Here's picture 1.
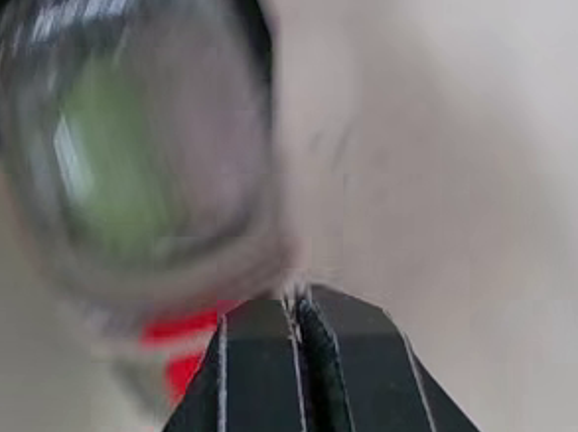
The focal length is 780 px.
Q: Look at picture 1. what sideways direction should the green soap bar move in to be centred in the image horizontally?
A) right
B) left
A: A) right
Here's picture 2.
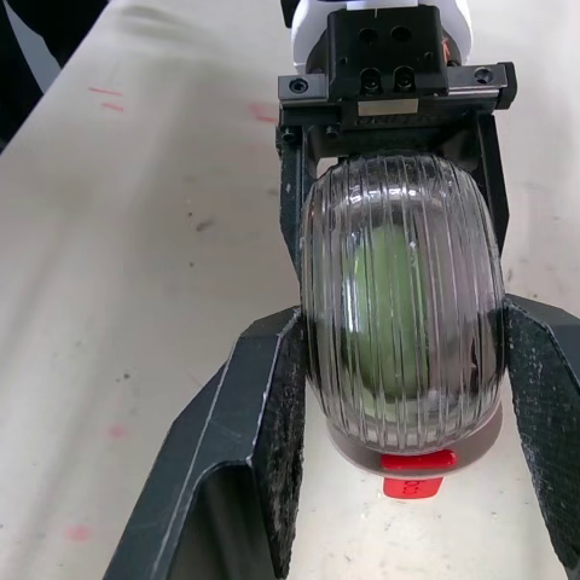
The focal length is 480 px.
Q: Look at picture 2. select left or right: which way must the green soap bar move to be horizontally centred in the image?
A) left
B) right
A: A) left
